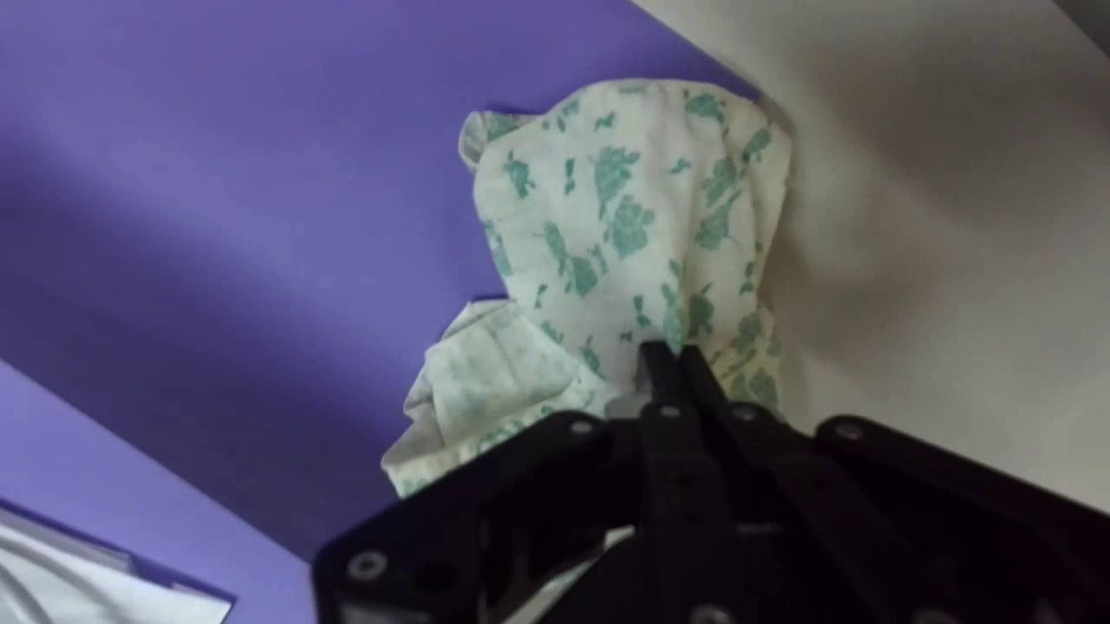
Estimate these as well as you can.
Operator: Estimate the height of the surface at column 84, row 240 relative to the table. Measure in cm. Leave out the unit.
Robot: 0.0
